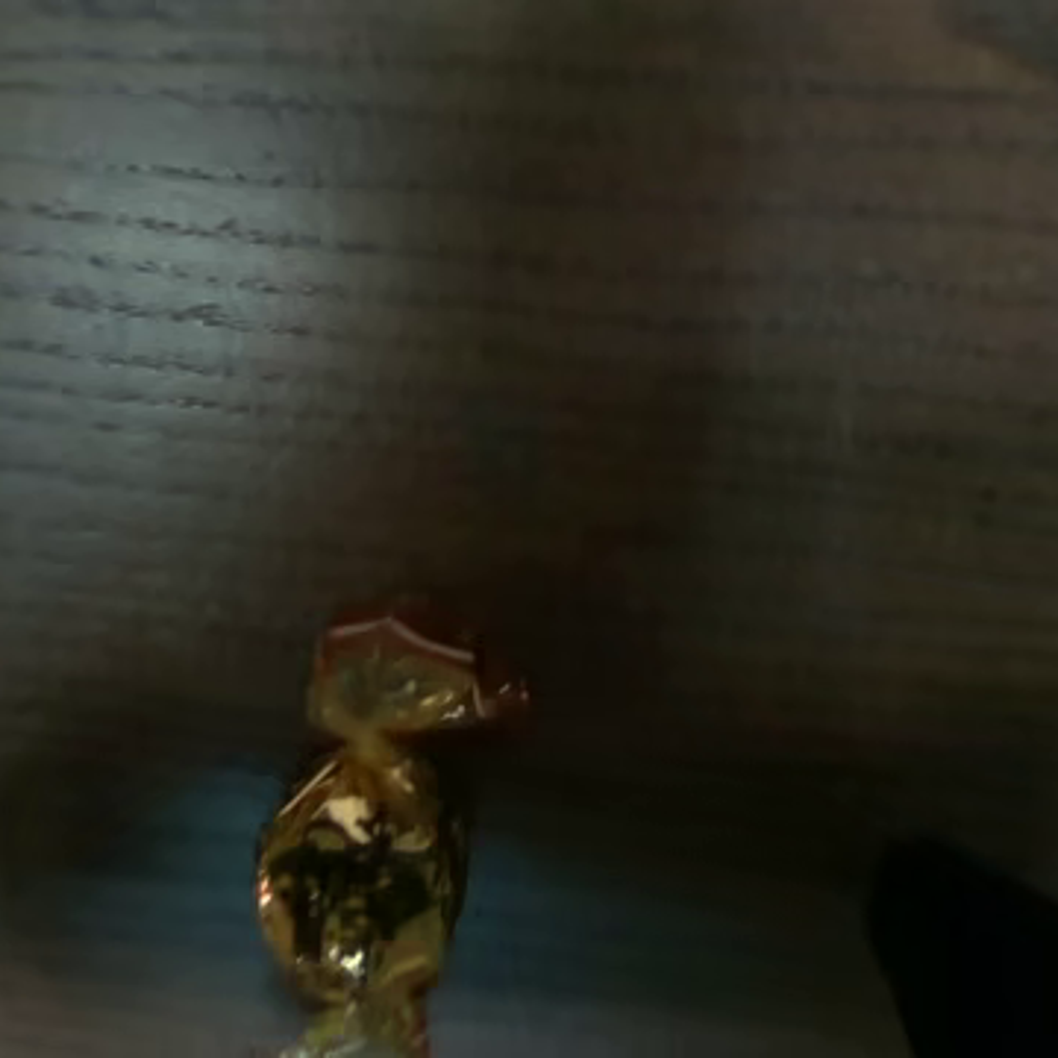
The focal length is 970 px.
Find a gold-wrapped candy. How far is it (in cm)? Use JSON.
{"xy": [374, 830], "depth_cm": 8.9}
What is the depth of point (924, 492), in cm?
9.2
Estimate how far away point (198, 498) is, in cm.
9.5
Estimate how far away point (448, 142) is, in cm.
8.6
